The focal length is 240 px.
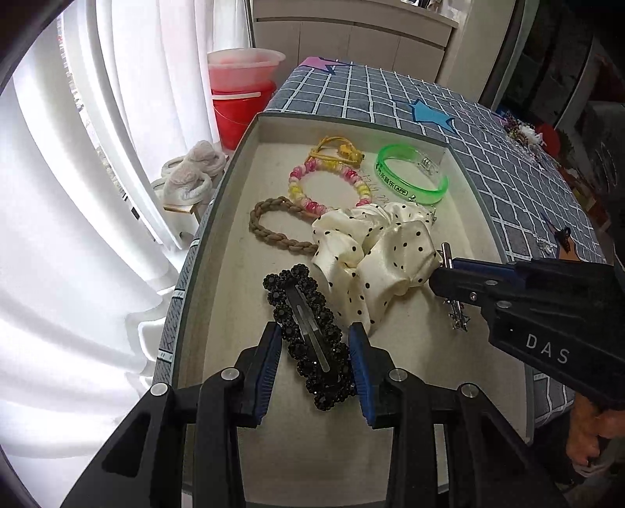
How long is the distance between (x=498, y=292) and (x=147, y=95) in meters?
0.829

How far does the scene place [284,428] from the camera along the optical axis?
111 mm

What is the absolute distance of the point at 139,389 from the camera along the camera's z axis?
0.510 meters

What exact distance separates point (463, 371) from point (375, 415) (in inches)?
4.41

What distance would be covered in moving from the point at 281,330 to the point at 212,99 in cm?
108.4

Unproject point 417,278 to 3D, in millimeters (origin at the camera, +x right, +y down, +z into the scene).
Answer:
(64, 7, 142)

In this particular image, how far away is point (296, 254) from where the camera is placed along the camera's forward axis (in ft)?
0.536

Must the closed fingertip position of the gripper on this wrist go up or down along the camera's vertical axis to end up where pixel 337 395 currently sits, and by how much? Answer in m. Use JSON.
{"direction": "down", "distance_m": 0.031}

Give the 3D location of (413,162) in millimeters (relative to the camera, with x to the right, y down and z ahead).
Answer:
(108, -114, 230)

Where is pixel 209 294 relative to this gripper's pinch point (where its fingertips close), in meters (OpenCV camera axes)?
(-0.064, -0.018, 0.006)

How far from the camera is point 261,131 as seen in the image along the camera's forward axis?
21.4cm

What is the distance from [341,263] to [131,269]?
56.6 centimetres

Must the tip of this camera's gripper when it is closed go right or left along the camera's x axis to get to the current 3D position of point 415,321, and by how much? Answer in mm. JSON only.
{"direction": "right", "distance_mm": 67}

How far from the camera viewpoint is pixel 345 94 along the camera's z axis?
0.323 meters

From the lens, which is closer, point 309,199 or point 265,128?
point 309,199

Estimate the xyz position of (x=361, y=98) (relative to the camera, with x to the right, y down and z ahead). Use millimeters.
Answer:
(77, -278, 321)

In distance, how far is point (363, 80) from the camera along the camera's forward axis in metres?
0.380

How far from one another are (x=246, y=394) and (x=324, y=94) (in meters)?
0.401

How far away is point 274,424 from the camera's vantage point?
0.112m

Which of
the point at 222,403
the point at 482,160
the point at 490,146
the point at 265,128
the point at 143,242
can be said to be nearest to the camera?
the point at 222,403

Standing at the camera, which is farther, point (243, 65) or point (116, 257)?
point (243, 65)

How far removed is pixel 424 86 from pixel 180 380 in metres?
0.693

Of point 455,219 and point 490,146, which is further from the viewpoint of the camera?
point 490,146

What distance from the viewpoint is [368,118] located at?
279 mm

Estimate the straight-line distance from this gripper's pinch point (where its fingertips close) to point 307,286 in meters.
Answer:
0.025

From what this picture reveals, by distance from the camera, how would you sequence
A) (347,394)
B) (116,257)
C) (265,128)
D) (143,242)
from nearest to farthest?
(347,394) → (265,128) → (116,257) → (143,242)

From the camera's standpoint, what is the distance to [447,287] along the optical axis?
0.134 metres
